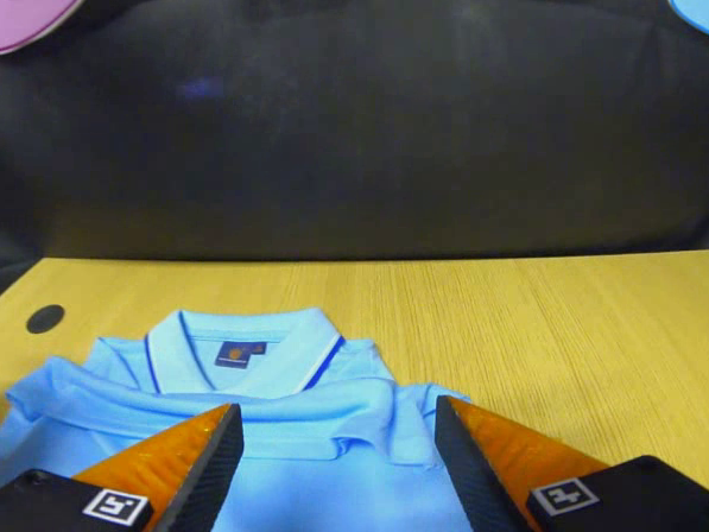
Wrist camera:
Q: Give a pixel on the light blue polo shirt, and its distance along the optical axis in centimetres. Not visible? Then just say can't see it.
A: (x=337, y=521), 17 cm
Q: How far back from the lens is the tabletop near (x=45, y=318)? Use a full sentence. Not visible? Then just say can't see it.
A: The tabletop near (x=45, y=318) lies at roughly 31 cm from the camera.
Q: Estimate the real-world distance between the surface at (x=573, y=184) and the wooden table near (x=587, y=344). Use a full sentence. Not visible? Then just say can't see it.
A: The 3D distance between the surface at (x=573, y=184) and the wooden table near (x=587, y=344) comes to 19 cm.
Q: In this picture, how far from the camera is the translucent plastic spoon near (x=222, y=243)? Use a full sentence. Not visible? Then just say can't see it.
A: can't see it
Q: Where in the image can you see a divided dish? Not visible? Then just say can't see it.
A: can't see it
